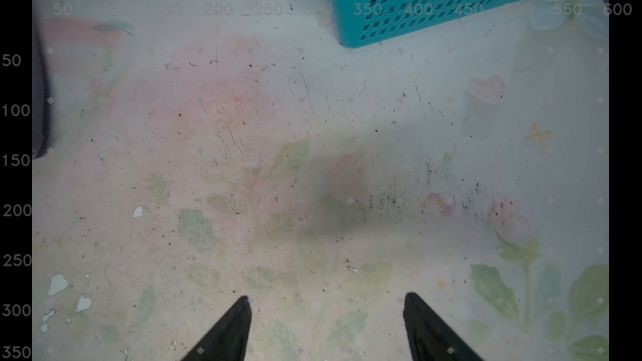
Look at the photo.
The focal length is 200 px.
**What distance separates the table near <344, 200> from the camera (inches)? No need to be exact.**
The camera is 8 inches from the table near <344, 200>.

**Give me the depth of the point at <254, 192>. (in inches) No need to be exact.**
8 inches, roughly.

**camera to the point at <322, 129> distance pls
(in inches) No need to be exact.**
9 inches or so.

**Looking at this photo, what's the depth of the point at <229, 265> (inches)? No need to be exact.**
The point at <229, 265> sits about 8 inches away.

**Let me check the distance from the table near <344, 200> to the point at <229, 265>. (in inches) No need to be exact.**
Looks like 5 inches.

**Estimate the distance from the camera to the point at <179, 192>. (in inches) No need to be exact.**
Estimated at 8 inches.

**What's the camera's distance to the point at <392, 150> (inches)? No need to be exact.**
8 inches or so.

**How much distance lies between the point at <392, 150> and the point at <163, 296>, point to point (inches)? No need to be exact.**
My estimate is 10 inches.

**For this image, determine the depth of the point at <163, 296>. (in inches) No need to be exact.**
Approximately 8 inches.

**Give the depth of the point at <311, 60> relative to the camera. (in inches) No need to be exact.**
It's roughly 9 inches from the lens.

